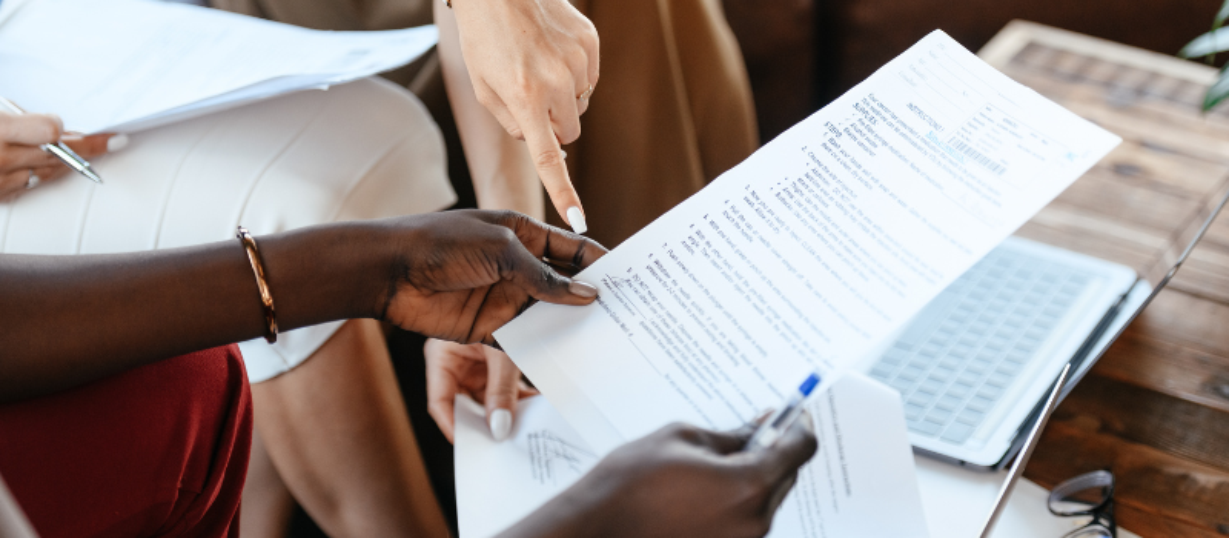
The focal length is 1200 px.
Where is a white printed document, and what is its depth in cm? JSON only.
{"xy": [804, 248], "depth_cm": 56.8}
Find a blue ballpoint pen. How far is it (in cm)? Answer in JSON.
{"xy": [782, 415], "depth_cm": 50.5}
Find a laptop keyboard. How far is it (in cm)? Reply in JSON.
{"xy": [977, 340], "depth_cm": 73.0}
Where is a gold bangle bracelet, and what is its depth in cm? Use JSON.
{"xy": [260, 283], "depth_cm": 62.4}
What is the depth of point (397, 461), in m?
0.806
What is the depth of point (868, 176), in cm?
58.5
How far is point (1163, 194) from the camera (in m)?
0.849
